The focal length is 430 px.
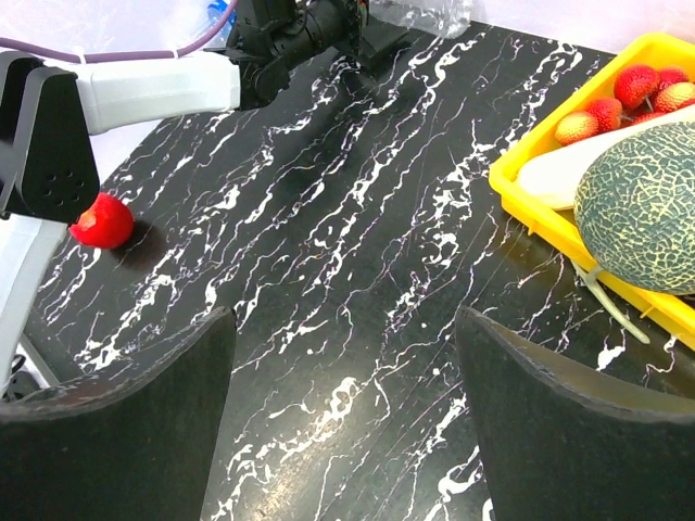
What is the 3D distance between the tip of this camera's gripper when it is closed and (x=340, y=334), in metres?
0.317

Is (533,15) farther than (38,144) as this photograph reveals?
Yes

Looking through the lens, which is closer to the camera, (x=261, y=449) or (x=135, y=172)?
(x=261, y=449)

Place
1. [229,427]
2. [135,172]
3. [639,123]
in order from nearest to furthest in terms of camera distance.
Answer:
[639,123] < [229,427] < [135,172]

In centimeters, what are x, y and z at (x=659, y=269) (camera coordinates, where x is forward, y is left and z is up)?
(27.4, -20.0, -0.3)

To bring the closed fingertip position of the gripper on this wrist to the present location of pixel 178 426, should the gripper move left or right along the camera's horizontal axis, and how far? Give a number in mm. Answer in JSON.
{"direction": "left", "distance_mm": 38}

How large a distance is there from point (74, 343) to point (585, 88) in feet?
2.240

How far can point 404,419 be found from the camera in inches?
16.06

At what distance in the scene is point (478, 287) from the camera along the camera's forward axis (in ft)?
1.449

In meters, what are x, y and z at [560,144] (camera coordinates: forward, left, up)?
(0.435, -0.215, 0.124)

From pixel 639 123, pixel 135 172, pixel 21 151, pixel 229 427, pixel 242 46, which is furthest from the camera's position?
pixel 135 172

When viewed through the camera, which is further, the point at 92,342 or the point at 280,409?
the point at 92,342

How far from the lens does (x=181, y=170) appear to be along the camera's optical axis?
0.640 metres

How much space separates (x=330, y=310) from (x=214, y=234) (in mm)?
206

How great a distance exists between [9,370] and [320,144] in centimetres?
43.3

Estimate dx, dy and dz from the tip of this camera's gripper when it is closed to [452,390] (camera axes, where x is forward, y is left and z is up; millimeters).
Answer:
(258, -98, -101)

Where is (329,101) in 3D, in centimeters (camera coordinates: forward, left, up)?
(61.5, 3.2, 23.7)

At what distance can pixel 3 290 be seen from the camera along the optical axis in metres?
0.373

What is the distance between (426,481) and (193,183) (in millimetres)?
495

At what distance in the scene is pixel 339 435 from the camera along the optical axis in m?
0.418

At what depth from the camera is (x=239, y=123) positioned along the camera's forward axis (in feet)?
2.129

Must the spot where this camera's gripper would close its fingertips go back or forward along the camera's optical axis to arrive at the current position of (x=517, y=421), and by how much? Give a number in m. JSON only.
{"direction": "back", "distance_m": 0.054}

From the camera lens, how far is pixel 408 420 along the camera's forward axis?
406 mm

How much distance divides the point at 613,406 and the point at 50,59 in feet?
1.553

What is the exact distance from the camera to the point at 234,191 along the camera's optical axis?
1.944 feet

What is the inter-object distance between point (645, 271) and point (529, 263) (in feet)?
0.512

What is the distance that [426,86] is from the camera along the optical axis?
1.893ft
